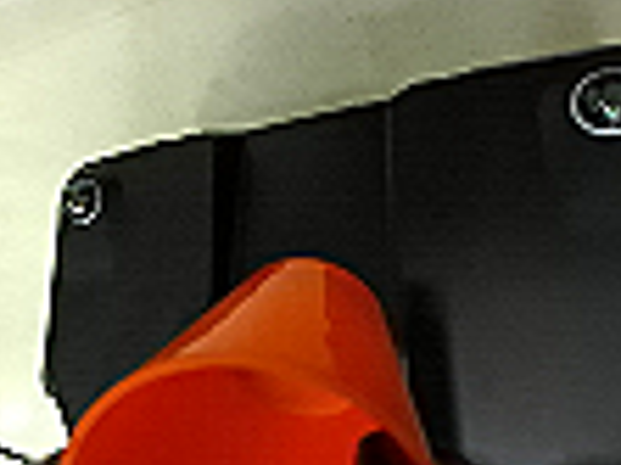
the orange bowl at (265, 389) depth ... 6.1 in
closest between the surface at (500, 260) and the surface at (288, 226) ... The surface at (500, 260)
camera range to the surface at (584, 154) ... 15.0 in
depth to the surface at (472, 350) ... 15.3 in
distance between the orange bowl at (265, 389) and the surface at (349, 462) ... 1.3 in
the surface at (567, 204) observed depth ... 15.1 in
the surface at (349, 462) depth estimate ... 6.0 in
